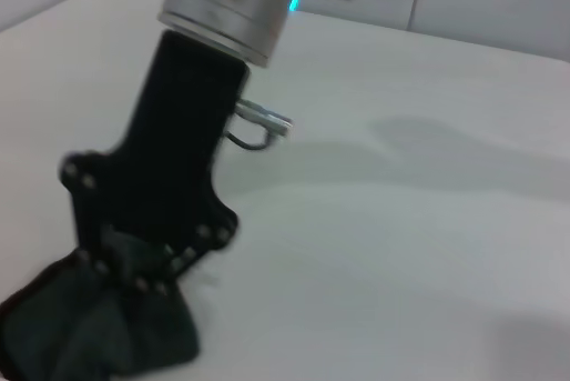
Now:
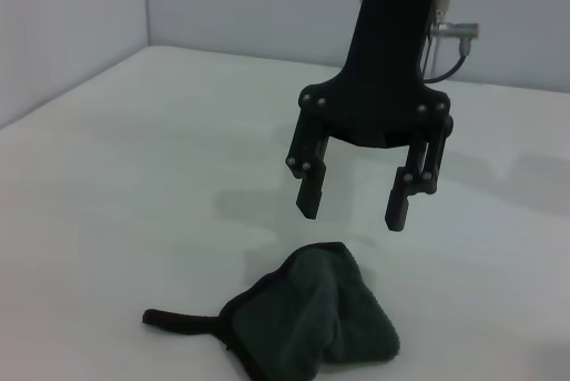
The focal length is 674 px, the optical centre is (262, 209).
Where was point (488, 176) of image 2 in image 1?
[460, 138]
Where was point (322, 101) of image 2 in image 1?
moved
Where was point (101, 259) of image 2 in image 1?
[52, 206]
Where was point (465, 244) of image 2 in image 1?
[432, 209]
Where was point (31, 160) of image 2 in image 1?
out of view
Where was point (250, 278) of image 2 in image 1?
hidden
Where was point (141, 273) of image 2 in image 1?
hidden
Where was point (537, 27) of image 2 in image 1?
out of view
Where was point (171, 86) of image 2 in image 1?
[136, 21]
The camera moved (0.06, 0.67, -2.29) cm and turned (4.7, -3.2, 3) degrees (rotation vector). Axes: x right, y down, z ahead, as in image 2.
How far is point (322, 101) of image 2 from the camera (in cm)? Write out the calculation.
Match in image 1: it moved, so can't triangulate
Estimated depth ≈ 42.2 cm
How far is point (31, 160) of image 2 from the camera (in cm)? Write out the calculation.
Match in image 1: out of view, so can't triangulate
Estimated depth ≈ 62.0 cm
